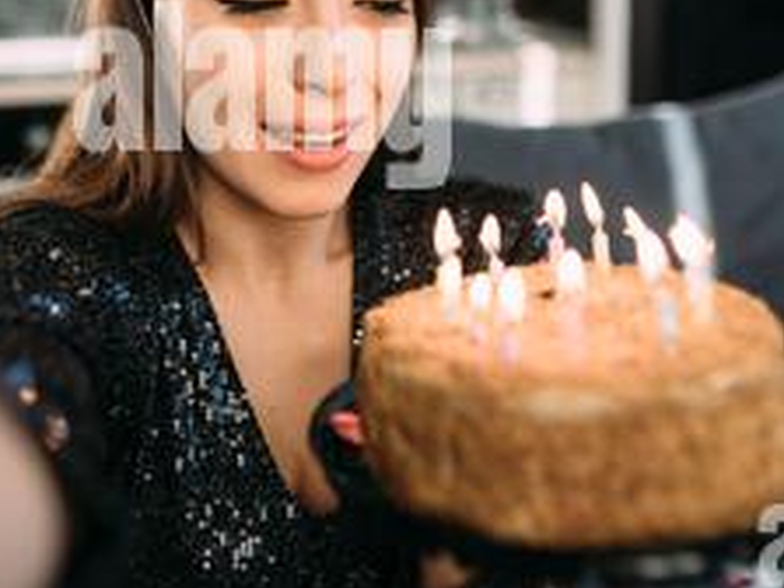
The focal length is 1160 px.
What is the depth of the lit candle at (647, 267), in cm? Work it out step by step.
Endpoints: (630, 207), (675, 337)
True span ~ 7.2 cm
Apparent span = sqrt((675 - 630)**2 + (337 - 207)**2) = 138 px
Depth = focal length * true span / apparent span = 1160 * 7.2 / 138 = 60.5 cm
